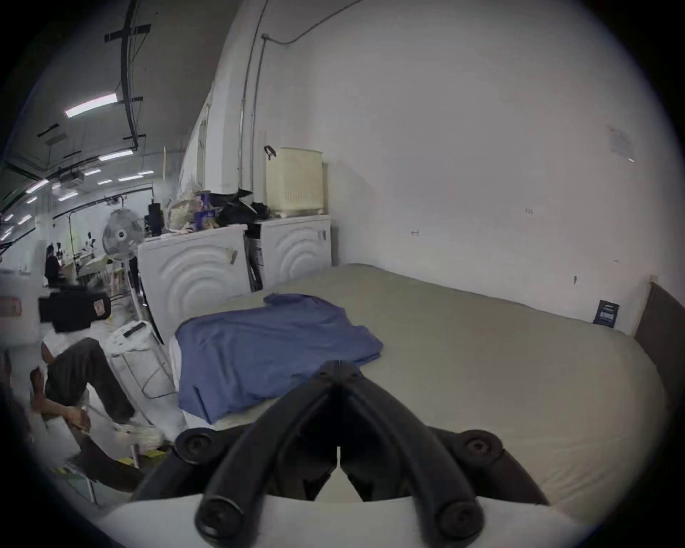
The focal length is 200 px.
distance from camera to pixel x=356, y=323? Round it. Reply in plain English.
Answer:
The distance between the lens and pixel x=356, y=323 is 70 cm.
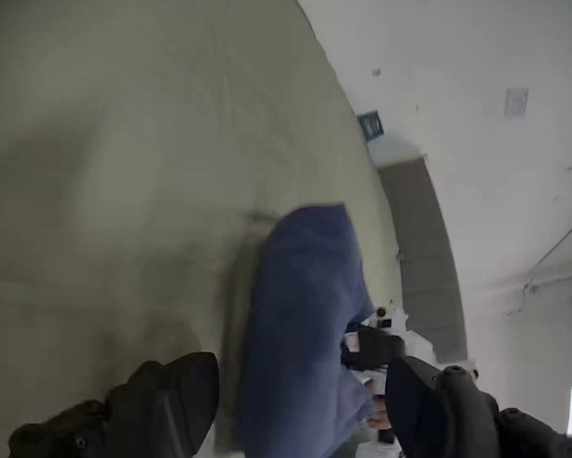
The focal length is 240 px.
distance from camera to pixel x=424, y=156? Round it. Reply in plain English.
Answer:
The distance between the lens and pixel x=424, y=156 is 126 cm.
